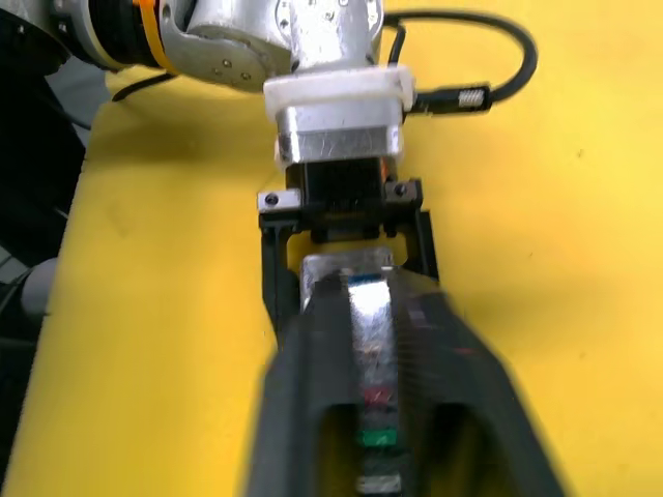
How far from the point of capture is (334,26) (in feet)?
0.581

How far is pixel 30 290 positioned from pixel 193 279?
0.240 m

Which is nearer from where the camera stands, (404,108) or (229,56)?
(404,108)

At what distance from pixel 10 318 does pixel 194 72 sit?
287 mm

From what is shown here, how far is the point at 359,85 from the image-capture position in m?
0.132

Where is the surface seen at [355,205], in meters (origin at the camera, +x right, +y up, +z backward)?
(0.011, 0.018, -0.182)

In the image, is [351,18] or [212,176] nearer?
[351,18]

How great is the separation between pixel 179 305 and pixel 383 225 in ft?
0.371

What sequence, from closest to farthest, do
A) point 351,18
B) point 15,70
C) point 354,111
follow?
1. point 354,111
2. point 351,18
3. point 15,70

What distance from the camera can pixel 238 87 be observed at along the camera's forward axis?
21.3cm

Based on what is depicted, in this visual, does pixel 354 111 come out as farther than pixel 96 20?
No

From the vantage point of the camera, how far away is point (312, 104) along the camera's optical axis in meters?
0.137

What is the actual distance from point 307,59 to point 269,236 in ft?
0.266

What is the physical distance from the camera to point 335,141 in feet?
0.454

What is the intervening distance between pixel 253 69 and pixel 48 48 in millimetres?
123

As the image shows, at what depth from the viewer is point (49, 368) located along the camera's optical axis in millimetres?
195

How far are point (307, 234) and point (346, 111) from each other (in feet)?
0.320

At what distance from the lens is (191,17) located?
0.637 ft

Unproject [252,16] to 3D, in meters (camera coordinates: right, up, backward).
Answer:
(-0.036, 0.105, -0.182)

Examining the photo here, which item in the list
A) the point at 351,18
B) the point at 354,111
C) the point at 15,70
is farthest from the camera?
the point at 15,70

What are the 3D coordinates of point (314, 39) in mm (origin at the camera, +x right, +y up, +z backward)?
(-8, 91, -176)

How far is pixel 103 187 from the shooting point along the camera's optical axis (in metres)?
0.252

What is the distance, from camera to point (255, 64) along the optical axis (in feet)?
0.638
